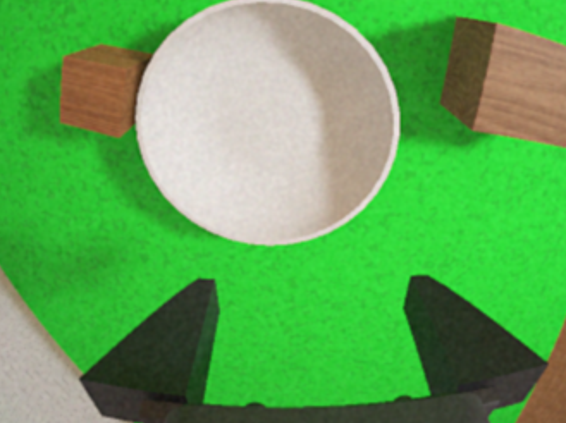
Question: Which one, up or down in the camera frame, makes the tool point straight at the bowl at <267, 121>?
Answer: up

Question: Move the jaws to point at the block at <102, 88>: how far each way?
Answer: left: 10.8 centimetres, up: 6.3 centimetres

Question: Before grasping the bowl at <267, 121>, should you move the gripper right?
Answer: no

Question: In the wrist image, what vertical offset does the block at <515, 83> have from the end effector's pointing axis?
Answer: up: 7.1 centimetres

Question: The distance from the gripper fingertips to pixel <458, 188> is what?
Answer: approximately 17.1 centimetres

